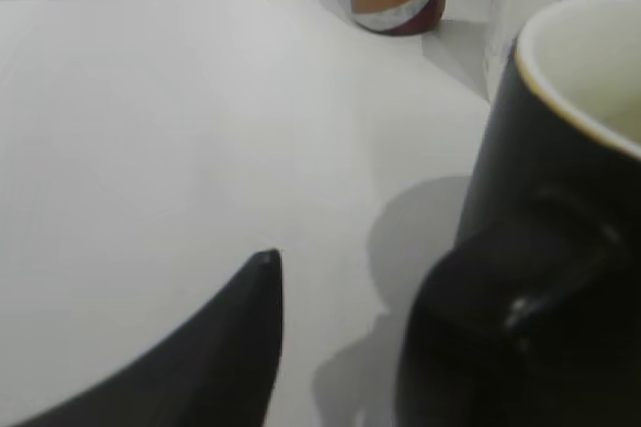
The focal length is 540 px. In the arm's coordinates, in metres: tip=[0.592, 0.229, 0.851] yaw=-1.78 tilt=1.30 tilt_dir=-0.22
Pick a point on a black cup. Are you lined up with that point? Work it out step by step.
Black cup: at (560, 316)
Going straight down, the gripper lands at: (357, 379)
Gap right in the picture ~ 0.029 m
Gap up in the picture ~ -0.022 m (measured parallel to the ground, though from here the point appears above the landing spot)
Picture right, in the arm's axes = (cos(yaw), sin(yaw)) = (cos(-1.78), sin(-1.78)) = (-0.208, -0.978)
Picture up, in the arm's axes = (-sin(yaw), cos(yaw)) = (0.978, -0.208)
Move = gap right * picture right + gap up * picture up = 0.029 * (-0.208, -0.978) + (-0.022) * (0.978, -0.208) = (-0.028, -0.024) m
Target = tip + move = (0.592, 0.229) + (-0.028, -0.024) = (0.564, 0.205) m
Length of the move = sqrt((-0.028)**2 + (-0.024)**2) = 0.037 m
Lined up (within 0.02 m)? 0.037 >= 0.02, so no
